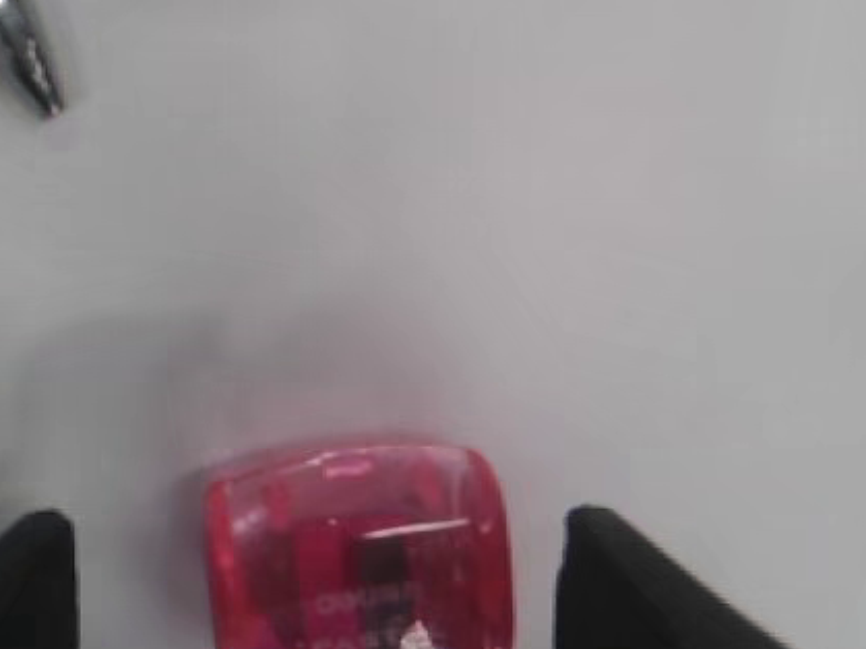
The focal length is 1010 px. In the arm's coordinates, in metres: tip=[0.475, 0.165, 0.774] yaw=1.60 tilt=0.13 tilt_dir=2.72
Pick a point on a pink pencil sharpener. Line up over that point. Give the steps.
Pink pencil sharpener: at (356, 557)
Where the gripper would land: (319, 583)
Offset right in the picture ≈ 0.004 m
Offset up in the picture ≈ 0.005 m
Picture right, in the arm's axes = (cos(yaw), sin(yaw)) = (cos(1.60), sin(1.60)) = (-0.029, 1.000)
Picture up, in the arm's axes = (-sin(yaw), cos(yaw)) = (-1.000, -0.029)
Move = offset right × picture right + offset up × picture up = 0.004 × (-0.029, 1.000) + 0.005 × (-1.000, -0.029) = (-0.005, 0.004) m
Target = tip + move = (0.475, 0.165) + (-0.005, 0.004) = (0.470, 0.169) m
Length of the move = √((-0.005)² + 0.004²) = 0.006 m
Lined up before moving (within 0.02 m)? 0.006 < 0.02, so yes
